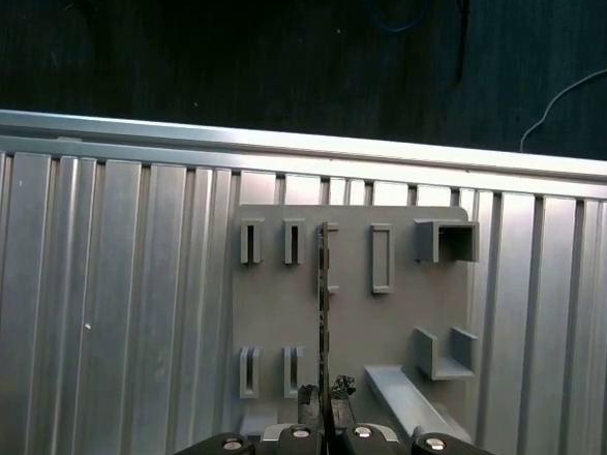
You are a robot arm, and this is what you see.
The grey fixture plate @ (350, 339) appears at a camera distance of 14.1 in.
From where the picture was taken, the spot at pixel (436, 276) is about 14.3 in away.
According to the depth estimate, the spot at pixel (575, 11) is 50.2 in from the camera.
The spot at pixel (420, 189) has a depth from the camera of 14.6 in.
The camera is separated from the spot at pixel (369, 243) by 14.2 in.
